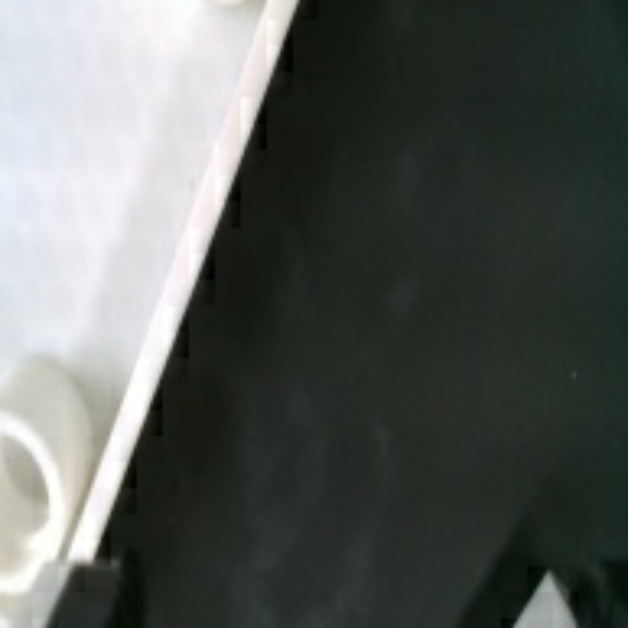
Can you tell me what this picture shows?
A close, slightly blurry view of a pale flat panel with a raised, ring-shaped part on the left, beside a large dark surface, with bits of what may be the gripper at the bottom edge.
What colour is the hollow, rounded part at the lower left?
white or off-white
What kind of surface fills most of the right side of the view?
a plain, dark, nearly black surface
Between the spot at (14, 489) and the spot at pixel (613, 486), which is nearer the lens? Answer in JSON.
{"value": "spot at (14, 489)"}
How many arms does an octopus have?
An octopus has eight arms.
